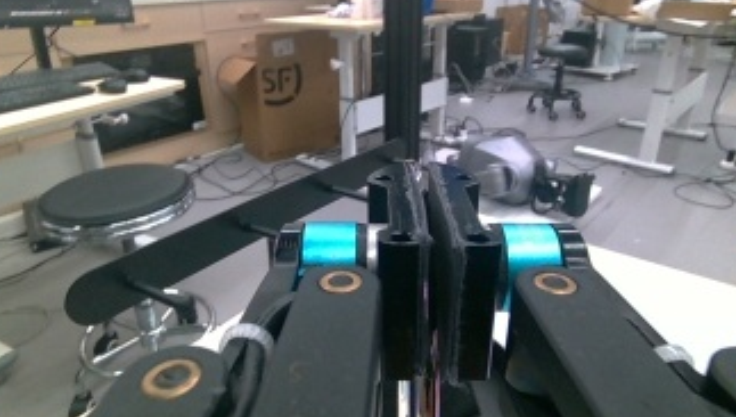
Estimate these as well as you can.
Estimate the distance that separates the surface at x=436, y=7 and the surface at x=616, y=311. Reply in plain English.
The distance separating the surface at x=436, y=7 and the surface at x=616, y=311 is roughly 2.52m.
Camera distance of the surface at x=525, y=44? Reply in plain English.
In this image, the depth of the surface at x=525, y=44 is roughly 4.02m.
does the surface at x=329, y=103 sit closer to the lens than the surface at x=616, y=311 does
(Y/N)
N.
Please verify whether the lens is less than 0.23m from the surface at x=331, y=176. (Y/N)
N.
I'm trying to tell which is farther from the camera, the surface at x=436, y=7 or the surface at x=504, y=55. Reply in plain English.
From the camera's viewpoint, the farther of the surface at x=436, y=7 and the surface at x=504, y=55 is the surface at x=504, y=55.
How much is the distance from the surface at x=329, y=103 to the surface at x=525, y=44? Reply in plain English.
The estimated distance from the surface at x=525, y=44 to the surface at x=329, y=103 is 2.15m.
